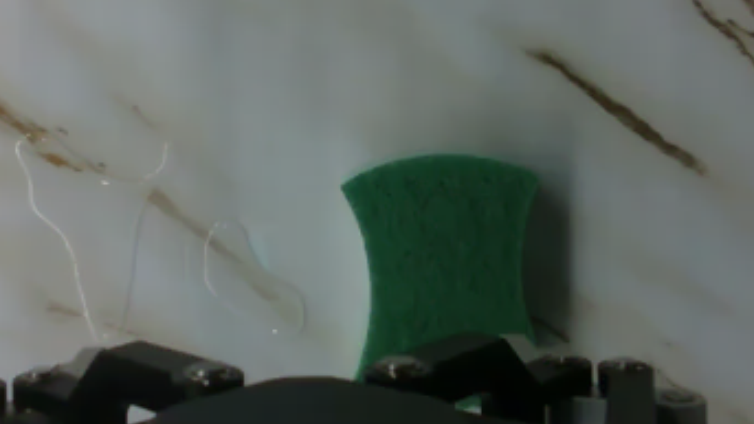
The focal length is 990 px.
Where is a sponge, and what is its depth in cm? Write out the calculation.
Location: (438, 207)
Endpoints: (368, 265), (521, 250)
Apparent span = √((521 - 368)² + (265 - 250)²) = 154 px
True span ≈ 6.1 cm
Depth = focal length · true span / apparent span = 990 · 6.1 / 154 = 39.2 cm
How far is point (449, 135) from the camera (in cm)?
42.7
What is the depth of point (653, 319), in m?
0.43
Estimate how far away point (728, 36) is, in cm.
42.8
